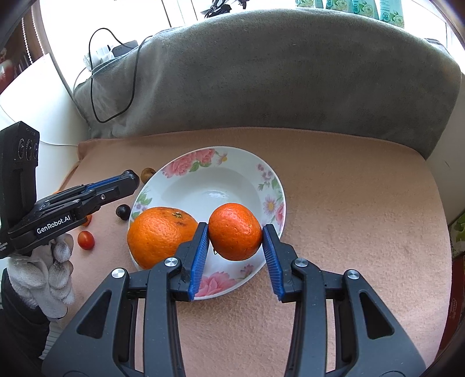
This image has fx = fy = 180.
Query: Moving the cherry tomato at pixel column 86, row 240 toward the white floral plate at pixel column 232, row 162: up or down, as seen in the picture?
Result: Up.
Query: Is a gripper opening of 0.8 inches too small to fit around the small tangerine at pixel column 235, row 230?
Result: Yes.
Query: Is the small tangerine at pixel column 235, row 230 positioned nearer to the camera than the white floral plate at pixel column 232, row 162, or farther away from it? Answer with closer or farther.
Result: Closer.
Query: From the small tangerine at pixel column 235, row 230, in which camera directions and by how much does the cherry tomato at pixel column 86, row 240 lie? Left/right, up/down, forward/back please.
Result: 9.0 inches left, then 2.4 inches down, then 3.6 inches forward.
